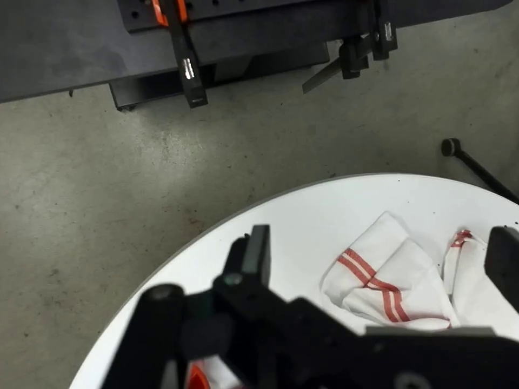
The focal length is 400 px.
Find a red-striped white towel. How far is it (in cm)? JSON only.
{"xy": [382, 282], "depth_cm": 52.0}
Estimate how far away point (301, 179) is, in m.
1.278
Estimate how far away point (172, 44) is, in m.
0.408
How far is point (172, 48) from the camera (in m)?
0.409
